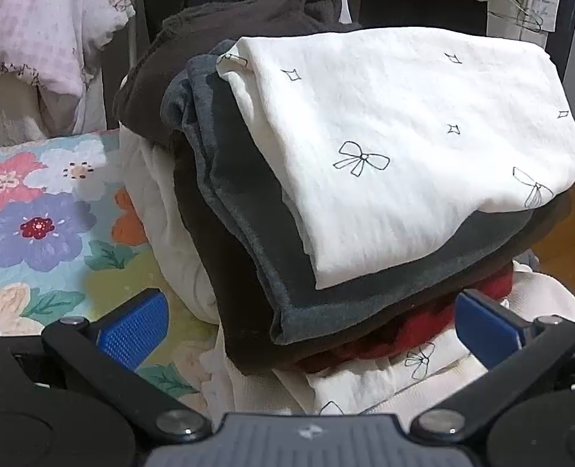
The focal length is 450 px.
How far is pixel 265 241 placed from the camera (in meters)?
0.241

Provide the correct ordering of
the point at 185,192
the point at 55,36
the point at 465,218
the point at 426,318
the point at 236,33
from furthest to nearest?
the point at 55,36 > the point at 236,33 > the point at 185,192 > the point at 426,318 > the point at 465,218

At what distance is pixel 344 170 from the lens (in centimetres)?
22.8

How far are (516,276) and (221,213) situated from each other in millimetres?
243

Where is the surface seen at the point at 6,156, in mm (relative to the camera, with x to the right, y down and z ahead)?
(-481, -118, 648)

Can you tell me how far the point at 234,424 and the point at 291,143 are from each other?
187mm

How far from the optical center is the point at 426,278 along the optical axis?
23.4cm

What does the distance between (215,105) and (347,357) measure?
18.1cm

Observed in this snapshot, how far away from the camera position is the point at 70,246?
1.634 ft

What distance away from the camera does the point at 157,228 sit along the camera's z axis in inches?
17.72

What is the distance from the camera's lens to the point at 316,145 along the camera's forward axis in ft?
0.773

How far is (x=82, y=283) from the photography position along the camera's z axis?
45.1cm

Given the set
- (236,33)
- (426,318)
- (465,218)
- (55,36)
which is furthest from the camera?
(55,36)

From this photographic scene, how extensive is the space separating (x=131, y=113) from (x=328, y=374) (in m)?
0.330

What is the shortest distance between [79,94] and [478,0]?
1038mm

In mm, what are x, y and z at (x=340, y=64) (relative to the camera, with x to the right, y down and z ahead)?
(33, -106, 267)

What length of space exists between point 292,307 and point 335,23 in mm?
262

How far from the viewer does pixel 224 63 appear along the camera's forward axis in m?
0.280

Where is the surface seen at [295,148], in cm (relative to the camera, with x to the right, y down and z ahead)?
(0.4, -4.5, 23.3)

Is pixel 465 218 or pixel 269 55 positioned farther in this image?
pixel 269 55

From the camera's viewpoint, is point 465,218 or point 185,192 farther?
point 185,192

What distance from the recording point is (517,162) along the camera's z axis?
0.836 feet

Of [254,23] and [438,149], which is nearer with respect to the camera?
[438,149]
